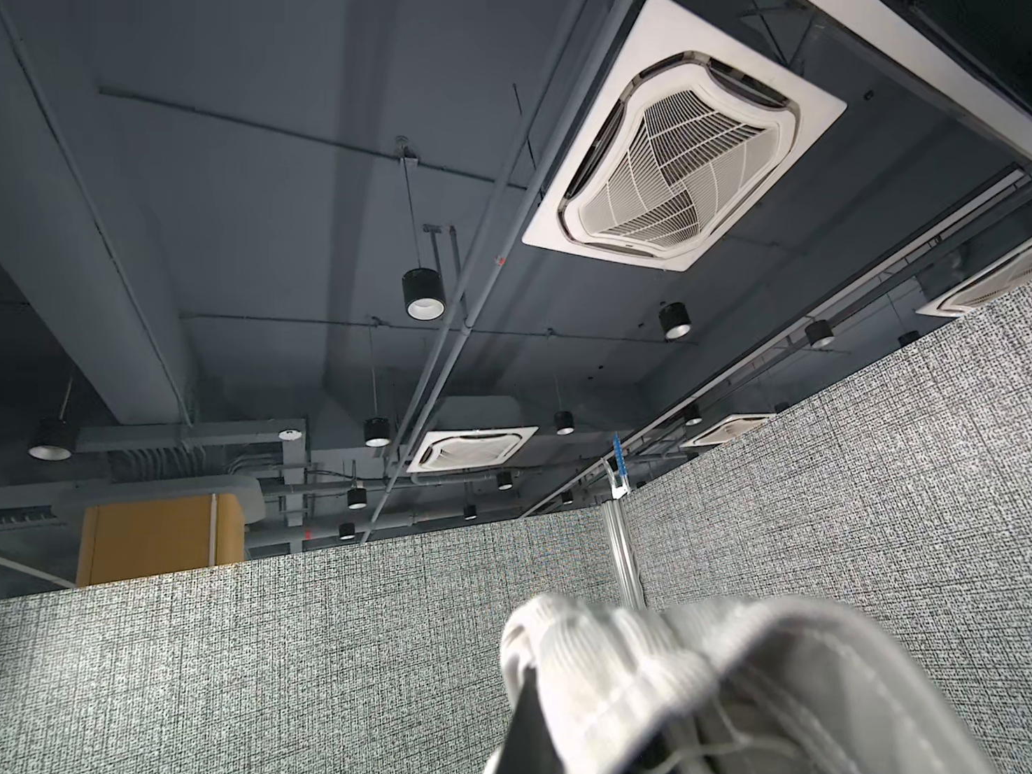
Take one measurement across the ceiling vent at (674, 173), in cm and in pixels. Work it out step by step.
Real span ≈ 92.7 cm
Edges: (623, 262), (749, 48)
Apparent span = √((749 − 623)² + (262 − 48)²) = 248 px
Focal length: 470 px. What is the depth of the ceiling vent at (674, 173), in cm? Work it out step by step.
Depth = focal length × real span ÷ apparent span = 470 × 92.7 ÷ 248 = 175.7 cm
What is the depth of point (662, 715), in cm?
6.5
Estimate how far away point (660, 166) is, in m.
1.790
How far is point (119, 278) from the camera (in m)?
2.312
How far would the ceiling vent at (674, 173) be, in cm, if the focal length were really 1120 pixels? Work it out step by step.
Depth = focal length × real span ÷ apparent span = 1120 × 92.7 ÷ 248 = 418.6 cm
